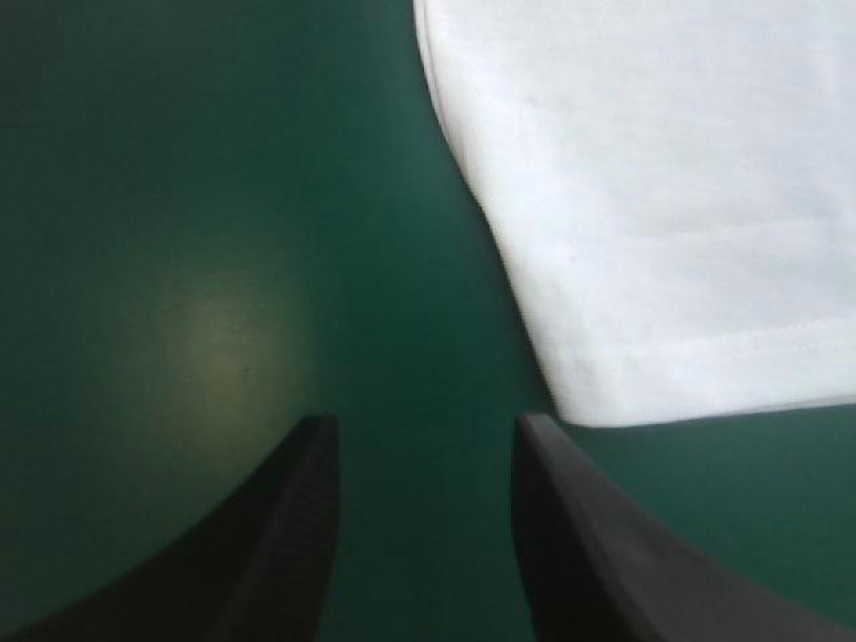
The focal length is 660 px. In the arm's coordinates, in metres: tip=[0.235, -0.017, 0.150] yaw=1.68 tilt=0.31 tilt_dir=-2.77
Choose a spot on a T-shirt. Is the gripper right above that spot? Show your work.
T-shirt: pixel (642, 201)
Spot straight below the gripper: (449, 380)
Error right in the image ≈ 0.056 m
Error up in the image ≈ 0.049 m
Image right, in the arm's axes = (cos(yaw), sin(yaw)) = (cos(1.68), sin(1.68)) = (-0.109, 0.994)
Image up, in the arm's axes = (-sin(yaw), cos(yaw)) = (-0.994, -0.109)
Move = error right × image right + error up × image up = 0.056 × (-0.109, 0.994) + 0.049 × (-0.994, -0.109) = (-0.055, 0.050) m
Target = tip + move = (0.235, -0.017) + (-0.055, 0.050) = (0.180, 0.033) m
Distance to move = √((-0.055)² + 0.050²) = 0.074 m
Lined up (within 0.02 m)? 0.074 ≥ 0.02, so no
